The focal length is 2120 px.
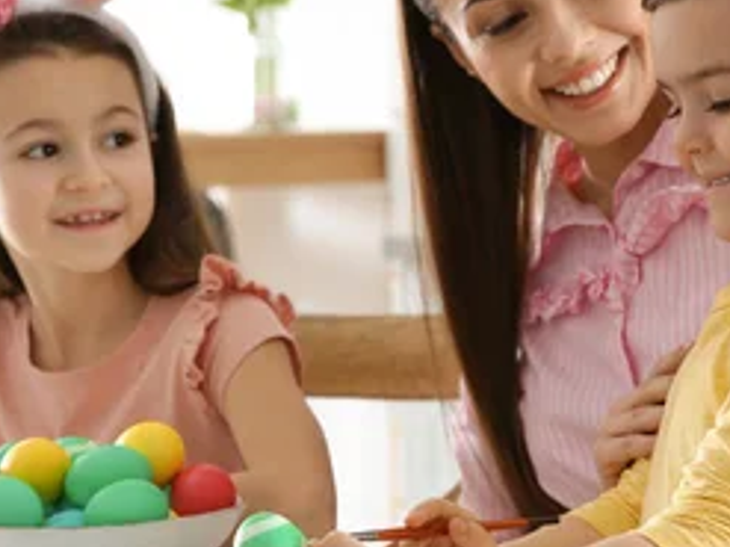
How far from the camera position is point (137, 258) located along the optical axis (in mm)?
1794

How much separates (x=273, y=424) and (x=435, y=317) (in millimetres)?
218

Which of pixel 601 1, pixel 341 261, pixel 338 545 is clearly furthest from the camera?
pixel 341 261

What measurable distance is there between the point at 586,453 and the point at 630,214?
18 cm

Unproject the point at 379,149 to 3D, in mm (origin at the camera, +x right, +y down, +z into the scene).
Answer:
(28, -236, 4019)

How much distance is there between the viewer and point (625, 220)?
1590 millimetres

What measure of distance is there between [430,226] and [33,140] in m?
0.33

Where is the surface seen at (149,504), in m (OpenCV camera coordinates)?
(-0.13, 0.14, 1.25)

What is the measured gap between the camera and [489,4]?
4.98 ft

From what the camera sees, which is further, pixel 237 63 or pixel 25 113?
pixel 237 63

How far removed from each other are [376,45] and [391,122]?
24 cm

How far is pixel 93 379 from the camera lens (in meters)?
1.73

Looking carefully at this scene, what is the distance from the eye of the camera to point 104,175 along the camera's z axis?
1.69m

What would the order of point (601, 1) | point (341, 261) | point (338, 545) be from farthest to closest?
point (341, 261) > point (601, 1) > point (338, 545)

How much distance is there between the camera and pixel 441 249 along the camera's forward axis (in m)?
1.64

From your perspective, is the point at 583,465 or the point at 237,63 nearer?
the point at 583,465

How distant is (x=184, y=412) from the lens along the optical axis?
1677 mm

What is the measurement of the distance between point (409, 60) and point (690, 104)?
0.48 metres

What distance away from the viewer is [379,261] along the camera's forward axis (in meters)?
4.15

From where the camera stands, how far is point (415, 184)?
1.69 m

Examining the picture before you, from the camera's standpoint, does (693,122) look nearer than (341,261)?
Yes

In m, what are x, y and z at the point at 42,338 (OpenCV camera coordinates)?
(-0.27, 0.05, 1.79)

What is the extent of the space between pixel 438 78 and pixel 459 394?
262mm
